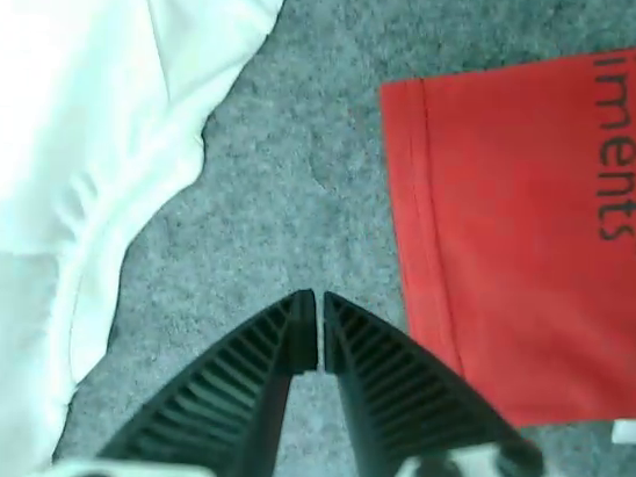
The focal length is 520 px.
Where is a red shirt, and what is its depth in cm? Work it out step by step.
Position in the image: (533, 230)
Endpoints: (548, 60), (575, 420)
Apparent span = sqrt((575 - 548)^2 + (420 - 60)^2) = 361 px
Actual span: about 15.1 cm
Distance from the camera = focal length * actual span / apparent span = 520 * 15.1 / 361 = 21.8 cm
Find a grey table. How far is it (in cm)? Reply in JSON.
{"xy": [313, 147], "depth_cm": 21.9}
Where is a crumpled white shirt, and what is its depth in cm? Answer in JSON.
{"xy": [81, 113], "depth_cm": 18.8}
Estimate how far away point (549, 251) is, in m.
0.217
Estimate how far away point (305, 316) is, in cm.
12.1
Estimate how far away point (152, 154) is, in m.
0.213
